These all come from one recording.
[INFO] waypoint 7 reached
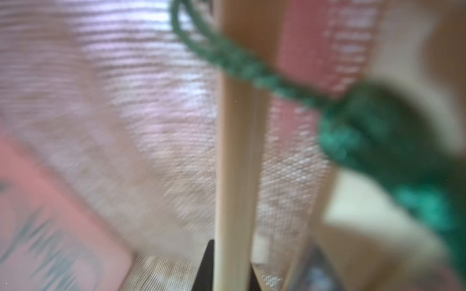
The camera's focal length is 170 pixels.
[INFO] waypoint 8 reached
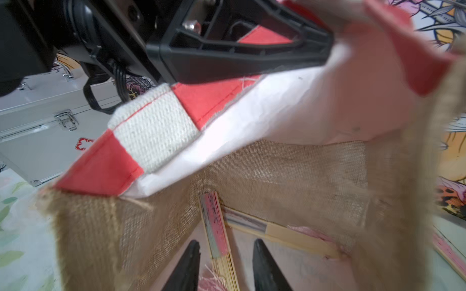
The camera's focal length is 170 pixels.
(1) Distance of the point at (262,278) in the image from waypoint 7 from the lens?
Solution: 0.184 m or so.
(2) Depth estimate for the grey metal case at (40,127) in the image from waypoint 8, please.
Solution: Approximately 0.316 m.
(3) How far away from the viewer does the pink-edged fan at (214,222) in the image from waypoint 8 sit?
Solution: The depth is 0.292 m.
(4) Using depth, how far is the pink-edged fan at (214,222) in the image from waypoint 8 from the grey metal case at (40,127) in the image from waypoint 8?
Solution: Roughly 0.379 m.
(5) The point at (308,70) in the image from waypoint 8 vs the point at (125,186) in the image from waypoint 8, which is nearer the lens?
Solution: Closer: the point at (308,70) in the image from waypoint 8
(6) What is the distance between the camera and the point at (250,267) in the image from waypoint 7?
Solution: About 0.066 m.
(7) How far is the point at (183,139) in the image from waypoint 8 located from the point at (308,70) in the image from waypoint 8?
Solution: Close to 0.072 m.
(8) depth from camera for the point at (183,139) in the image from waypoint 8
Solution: About 0.096 m.
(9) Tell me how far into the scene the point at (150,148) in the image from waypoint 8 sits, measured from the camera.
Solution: It's about 0.097 m away.
